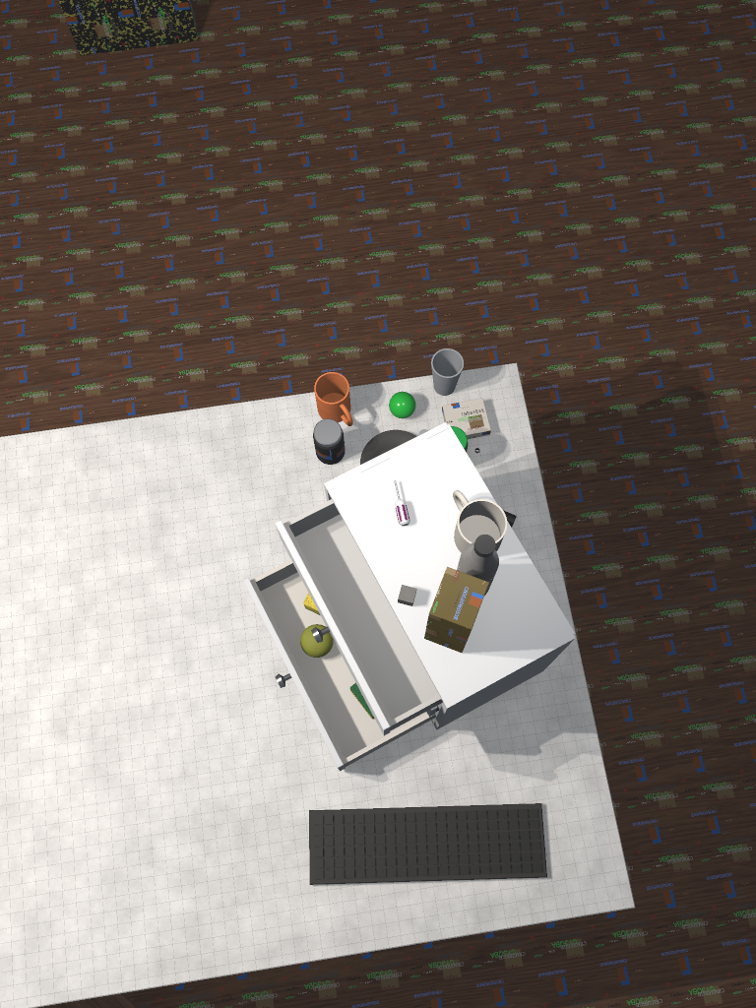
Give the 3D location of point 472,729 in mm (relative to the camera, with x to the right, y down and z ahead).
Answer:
(182, 433, 1935)

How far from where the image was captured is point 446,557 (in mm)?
1680

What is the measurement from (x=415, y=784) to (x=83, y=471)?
0.933 meters

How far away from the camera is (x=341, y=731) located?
192.1 cm

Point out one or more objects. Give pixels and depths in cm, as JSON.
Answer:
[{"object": "mug", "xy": [477, 521], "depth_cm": 169.5}]

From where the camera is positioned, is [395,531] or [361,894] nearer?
[395,531]

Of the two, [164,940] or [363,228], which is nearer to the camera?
[164,940]

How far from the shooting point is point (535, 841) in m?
1.858

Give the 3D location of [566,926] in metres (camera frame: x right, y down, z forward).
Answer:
(0.471, 1.055, 2.518)

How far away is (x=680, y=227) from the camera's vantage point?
10.312ft

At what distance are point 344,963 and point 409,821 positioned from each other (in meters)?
0.846

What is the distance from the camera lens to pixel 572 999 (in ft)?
8.092

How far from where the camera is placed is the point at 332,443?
2.001 metres

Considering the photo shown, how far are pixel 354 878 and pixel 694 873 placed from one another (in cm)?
113.4

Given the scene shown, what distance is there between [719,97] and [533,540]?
2036 mm

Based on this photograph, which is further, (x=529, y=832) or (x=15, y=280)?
(x=15, y=280)

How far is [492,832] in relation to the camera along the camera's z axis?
186.1 centimetres

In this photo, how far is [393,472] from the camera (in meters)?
1.728
